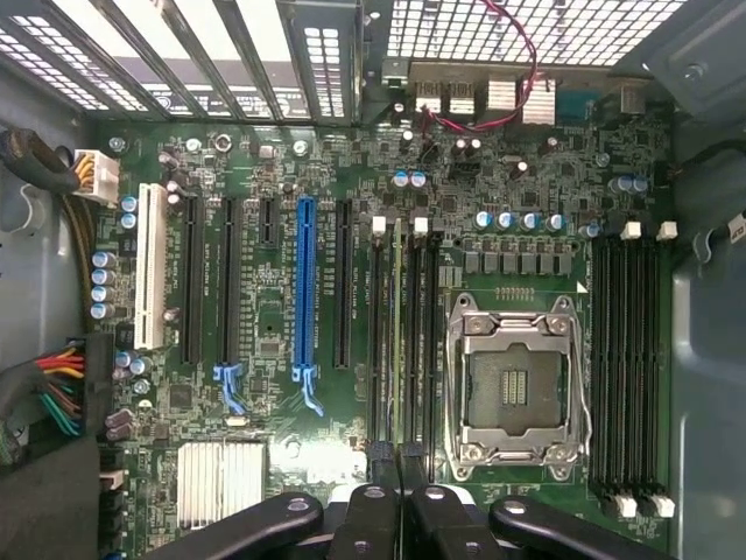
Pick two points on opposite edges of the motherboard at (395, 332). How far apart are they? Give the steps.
Physical span ≈ 30.9 cm
Opposite edges: (116, 337), (668, 329)
Span in pixels = √((668 - 116)² + (337 - 329)²) = 552 px
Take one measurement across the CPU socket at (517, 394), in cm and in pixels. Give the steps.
Physical span ≈ 8.4 cm
Opposite edges: (517, 312), (517, 464)
Span in pixels = 464 - 312 = 152 px
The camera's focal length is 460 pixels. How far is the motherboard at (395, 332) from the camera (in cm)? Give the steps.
Distance from the camera = focal length · physical span / span in pixels = 460 · 30.9 / 552 = 25.8 cm
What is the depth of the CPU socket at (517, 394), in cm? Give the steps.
Distance from the camera = focal length · physical span / span in pixels = 460 · 8.4 / 152 = 25.4 cm
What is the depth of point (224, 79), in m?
0.206
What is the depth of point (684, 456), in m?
0.252
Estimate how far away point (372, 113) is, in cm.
25.7
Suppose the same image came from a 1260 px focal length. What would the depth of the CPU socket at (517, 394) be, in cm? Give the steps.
Distance from the camera = focal length · physical span / span in pixels = 1260 · 8.4 / 152 = 69.6 cm
